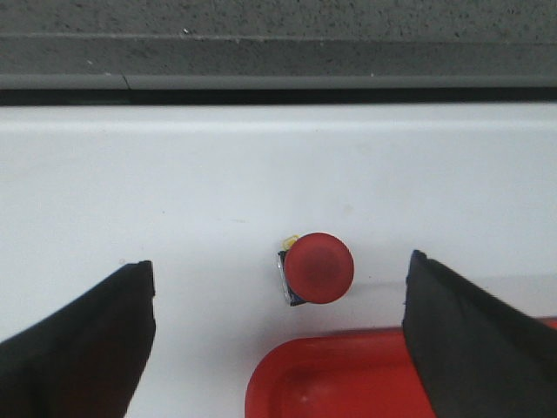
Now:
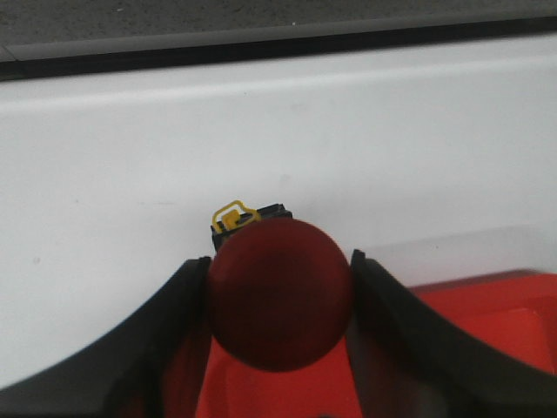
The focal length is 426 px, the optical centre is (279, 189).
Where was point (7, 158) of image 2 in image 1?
[112, 168]
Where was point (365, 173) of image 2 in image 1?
[420, 211]
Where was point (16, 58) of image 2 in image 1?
[132, 87]
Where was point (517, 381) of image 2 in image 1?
on the gripper
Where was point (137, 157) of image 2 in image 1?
[220, 178]
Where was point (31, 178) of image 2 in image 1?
[131, 187]
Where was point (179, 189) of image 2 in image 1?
[254, 209]
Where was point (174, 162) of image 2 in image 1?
[252, 185]
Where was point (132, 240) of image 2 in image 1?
[210, 250]
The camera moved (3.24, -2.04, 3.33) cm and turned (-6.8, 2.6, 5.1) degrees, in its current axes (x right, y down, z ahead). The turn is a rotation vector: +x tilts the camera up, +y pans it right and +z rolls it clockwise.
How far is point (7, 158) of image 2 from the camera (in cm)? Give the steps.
Match in image 1: (112, 168)
Lens distortion: small
Without the rotation = (112, 168) rotated by (6.8, -2.6, -5.1) degrees = (84, 132)
Shift in x = 84 − 7 = 77 px
Pixels from centre = 84 − 279 = -195 px
Depth = (focal length × move right − pixels from centre × move ahead) / shift = (426 × 3.24 − (-195) × 3.33) / 77 = (1380.24 − (-649.35)) / 77 = 2029.59 / 77 = 26.4 cm
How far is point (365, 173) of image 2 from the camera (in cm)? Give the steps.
Match in image 1: (420, 211)
Lens distortion: small
Without the rotation = (420, 211) rotated by (6.8, -2.6, -5.1) degrees = (398, 149)
Shift in x = 398 − 365 = 33 px
Pixels from centre = 398 − 279 = 119 px
Depth = (focal length × move right − pixels from centre × move ahead) / shift = (426 × 3.24 − 119 × 3.33) / 33 = (1380.24 − 396.27) / 33 = 983.97 / 33 = 29.8 cm
